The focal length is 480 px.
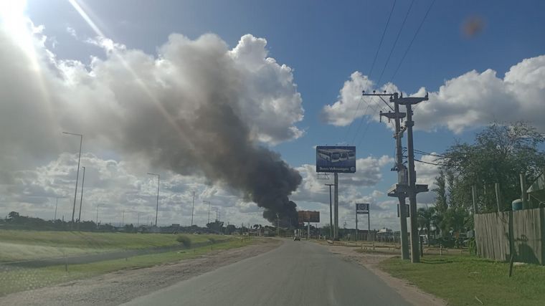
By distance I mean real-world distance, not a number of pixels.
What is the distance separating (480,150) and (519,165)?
8.25ft

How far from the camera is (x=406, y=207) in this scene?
29219 millimetres

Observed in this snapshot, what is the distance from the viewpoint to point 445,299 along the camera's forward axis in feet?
43.4

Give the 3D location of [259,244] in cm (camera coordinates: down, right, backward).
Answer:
(1321, -182, -6925)

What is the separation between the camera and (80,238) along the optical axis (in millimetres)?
43812

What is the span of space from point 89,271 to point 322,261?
43.9ft

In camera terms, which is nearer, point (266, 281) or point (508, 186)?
point (266, 281)

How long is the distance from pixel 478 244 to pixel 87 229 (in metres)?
63.8

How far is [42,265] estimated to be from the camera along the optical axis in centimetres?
2452

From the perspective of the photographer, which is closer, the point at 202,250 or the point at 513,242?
the point at 513,242

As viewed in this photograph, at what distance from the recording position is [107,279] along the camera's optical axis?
58.3 feet

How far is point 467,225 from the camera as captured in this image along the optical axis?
38719 mm

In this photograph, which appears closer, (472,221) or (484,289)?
(484,289)

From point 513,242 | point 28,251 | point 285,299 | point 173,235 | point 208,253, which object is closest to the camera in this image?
point 285,299

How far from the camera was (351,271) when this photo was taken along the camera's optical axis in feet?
71.6

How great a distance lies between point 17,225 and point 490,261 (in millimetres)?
57720

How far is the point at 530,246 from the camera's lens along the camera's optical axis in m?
19.2

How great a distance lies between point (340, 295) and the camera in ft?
43.4

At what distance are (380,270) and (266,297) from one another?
41.7ft

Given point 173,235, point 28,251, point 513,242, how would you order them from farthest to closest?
point 173,235
point 28,251
point 513,242

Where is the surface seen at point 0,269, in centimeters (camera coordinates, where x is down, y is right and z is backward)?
(496, -1155, -2027)

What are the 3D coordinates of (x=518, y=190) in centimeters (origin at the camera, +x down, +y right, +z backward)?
(234, 1514, -2942)

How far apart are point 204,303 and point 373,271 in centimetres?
1372
